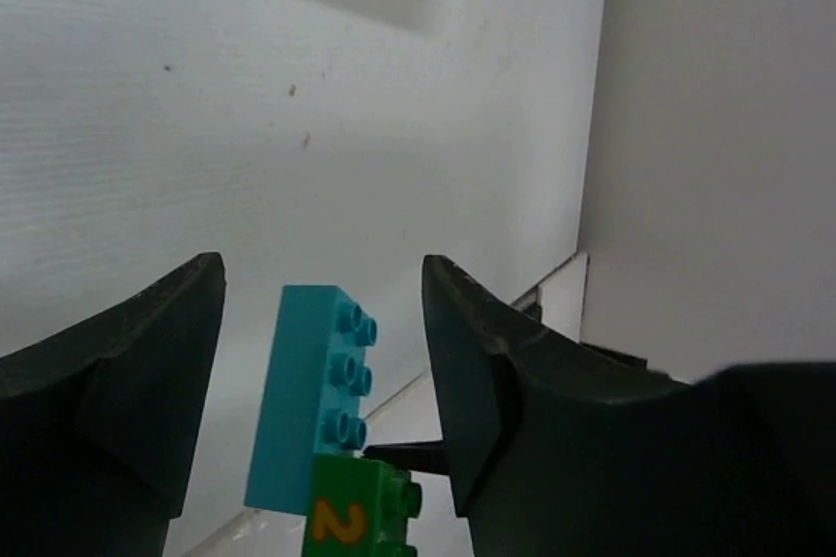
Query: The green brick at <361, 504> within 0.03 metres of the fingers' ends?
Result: no
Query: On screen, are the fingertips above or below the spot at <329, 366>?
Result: above
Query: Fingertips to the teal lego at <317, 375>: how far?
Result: 1.5 inches
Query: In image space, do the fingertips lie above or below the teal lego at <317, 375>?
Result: above
